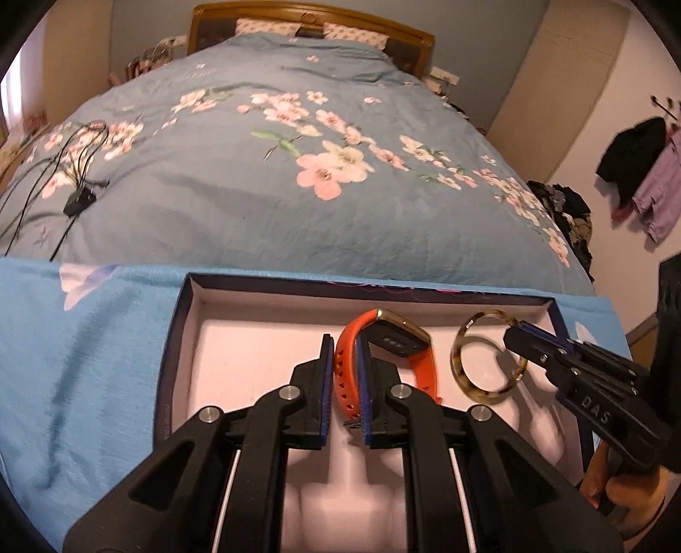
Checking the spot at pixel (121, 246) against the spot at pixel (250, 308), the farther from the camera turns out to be the spot at pixel (121, 246).
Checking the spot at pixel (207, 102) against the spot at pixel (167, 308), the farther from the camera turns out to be the spot at pixel (207, 102).
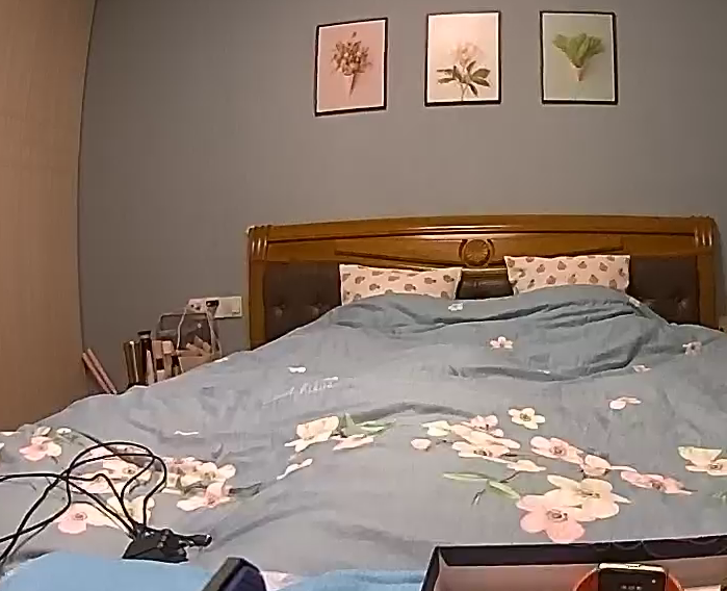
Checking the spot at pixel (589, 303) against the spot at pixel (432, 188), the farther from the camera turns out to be the spot at pixel (432, 188).
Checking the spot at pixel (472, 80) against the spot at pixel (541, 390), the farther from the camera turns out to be the spot at pixel (472, 80).
